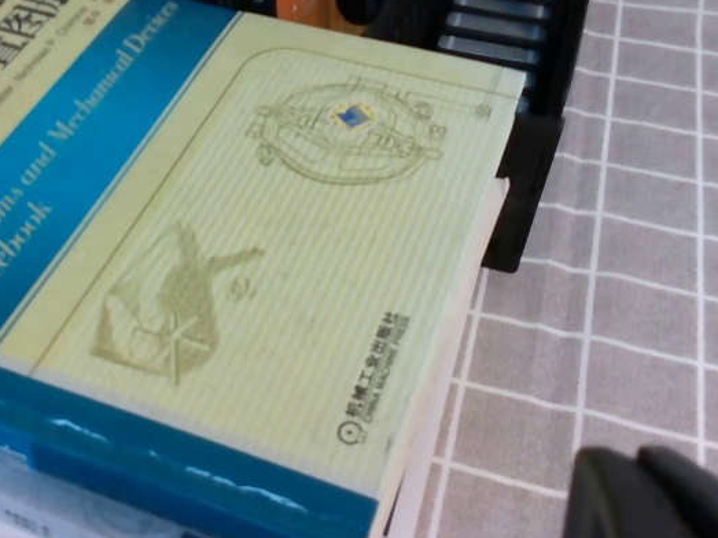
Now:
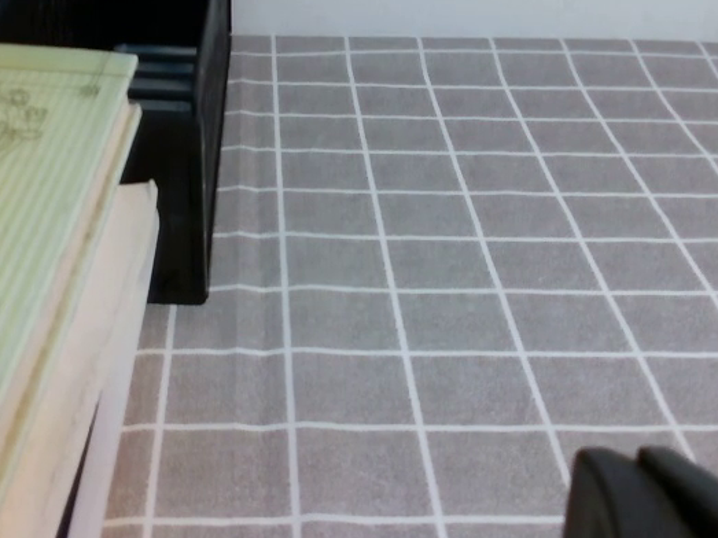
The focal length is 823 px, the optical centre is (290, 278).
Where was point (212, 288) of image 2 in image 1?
[524, 259]
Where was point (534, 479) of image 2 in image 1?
out of view
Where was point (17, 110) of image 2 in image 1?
[422, 125]
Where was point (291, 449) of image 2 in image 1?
[577, 433]
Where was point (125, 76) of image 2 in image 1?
[515, 97]
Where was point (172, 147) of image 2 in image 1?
[529, 146]
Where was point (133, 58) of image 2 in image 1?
[523, 76]
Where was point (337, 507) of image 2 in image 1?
hidden
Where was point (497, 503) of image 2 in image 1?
out of view
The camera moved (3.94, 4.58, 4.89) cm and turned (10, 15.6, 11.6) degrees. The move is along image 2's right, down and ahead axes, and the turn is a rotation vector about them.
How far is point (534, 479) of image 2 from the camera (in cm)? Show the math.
Match in image 1: out of view, so can't triangulate
Depth: about 29.6 cm
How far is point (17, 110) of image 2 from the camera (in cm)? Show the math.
Match in image 1: (422, 125)
Lens distortion: small
With the camera's turn undone = (422, 125) rotated by (-10, -15.6, -11.6) degrees = (179, 270)
Shift in x = 179 - 17 = 162 px
Pixels from centre = 179 - 290 = -111 px
Depth = (focal length * move right - pixels from centre * move ahead) / shift = (823 * 3.94 - (-111) * 4.89) / 162 = (3242.62 - (-542.79)) / 162 = 3785.41 / 162 = 23.4 cm
